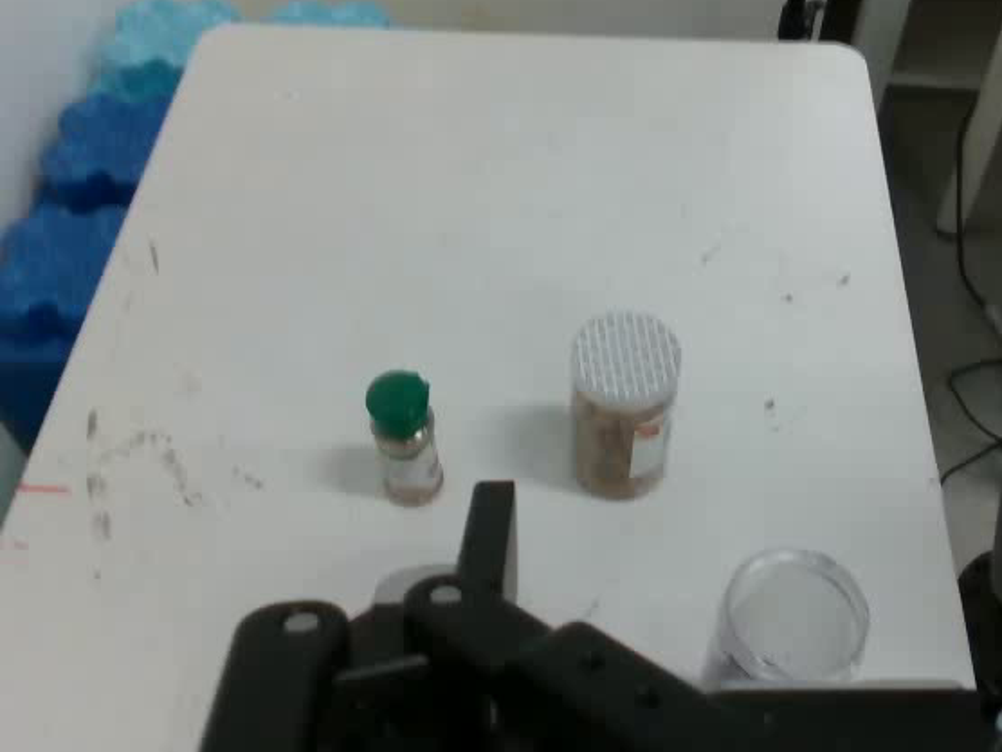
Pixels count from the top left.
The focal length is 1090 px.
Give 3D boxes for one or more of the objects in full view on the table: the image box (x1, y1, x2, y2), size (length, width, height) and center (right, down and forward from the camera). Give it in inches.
- clear plastic container: [571, 312, 681, 498], [2.3, 2.3, 4.7], [2.9, 1.0, 26.1] in
- small green-capped bottle: [366, 370, 443, 505], [1.4, 1.3, 4.0], [-2.2, 1.7, 26.3] in

